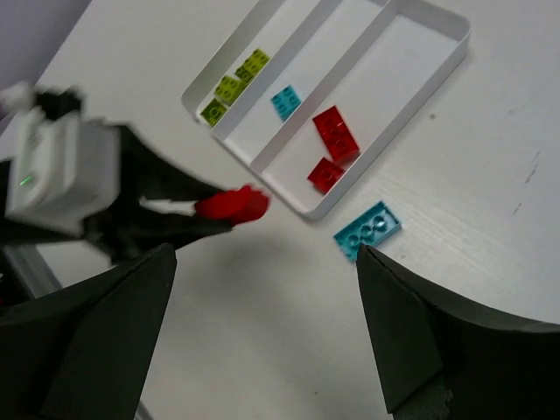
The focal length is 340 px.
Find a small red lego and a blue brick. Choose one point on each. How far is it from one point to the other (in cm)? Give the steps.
Small red lego: pixel (327, 172), depth ≈ 37.7 cm
Blue brick: pixel (378, 223), depth ≈ 35.5 cm
Difference across the image ≈ 7.4 cm
Depth difference = 37.7 - 35.5 = 2.2 cm
Straight-line distance = √(difference across the image² + depth difference²) = √(7.4² + 2.2²) = 7.7 cm
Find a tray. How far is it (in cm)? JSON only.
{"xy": [372, 59], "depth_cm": 41.3}
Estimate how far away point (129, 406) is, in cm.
10.7
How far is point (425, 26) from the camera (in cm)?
39.6
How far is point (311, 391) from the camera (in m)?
0.35
